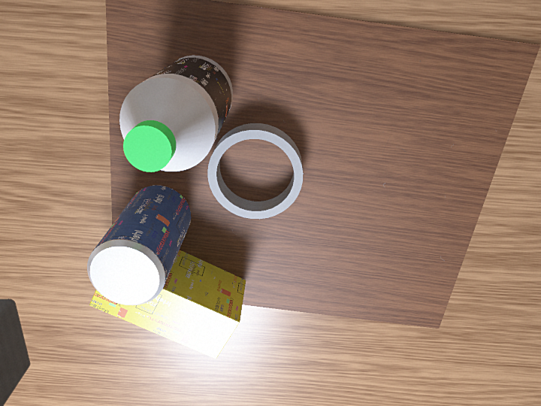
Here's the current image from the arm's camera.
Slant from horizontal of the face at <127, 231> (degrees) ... 90
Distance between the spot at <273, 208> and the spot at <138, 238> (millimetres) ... 141
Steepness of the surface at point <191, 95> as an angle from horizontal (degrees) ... 57
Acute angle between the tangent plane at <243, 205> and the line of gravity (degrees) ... 1
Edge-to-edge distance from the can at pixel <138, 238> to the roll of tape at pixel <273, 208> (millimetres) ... 36
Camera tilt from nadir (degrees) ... 25
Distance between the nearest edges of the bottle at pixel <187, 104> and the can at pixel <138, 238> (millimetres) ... 68
